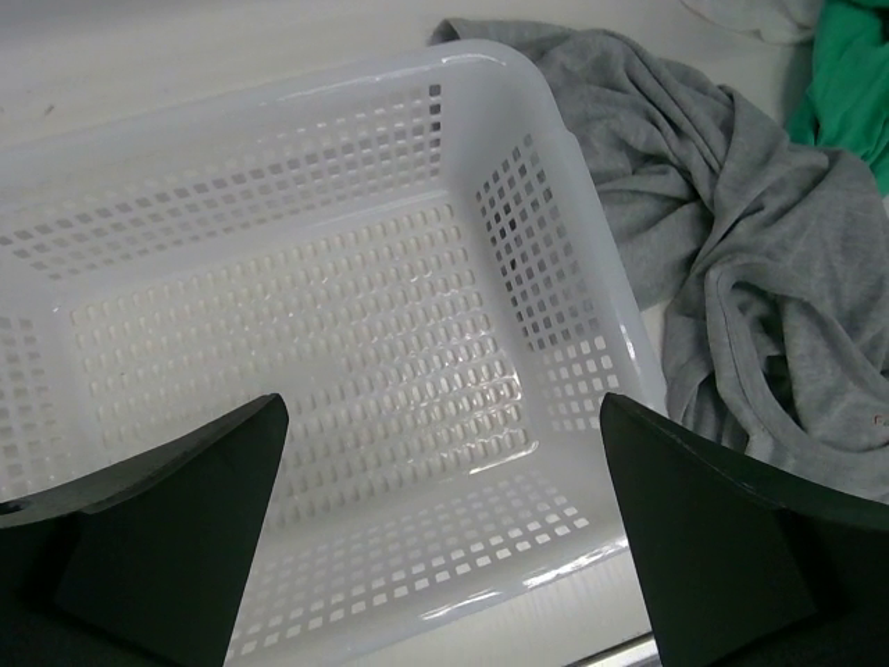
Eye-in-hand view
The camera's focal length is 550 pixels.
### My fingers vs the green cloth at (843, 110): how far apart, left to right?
Right 28.0 centimeters

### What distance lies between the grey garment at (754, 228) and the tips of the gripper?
29.7 centimeters

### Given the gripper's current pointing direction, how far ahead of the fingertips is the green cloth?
28.6 centimeters

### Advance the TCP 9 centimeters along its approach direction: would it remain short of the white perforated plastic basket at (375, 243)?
Yes

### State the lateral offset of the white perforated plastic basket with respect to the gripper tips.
Left 4.7 centimeters

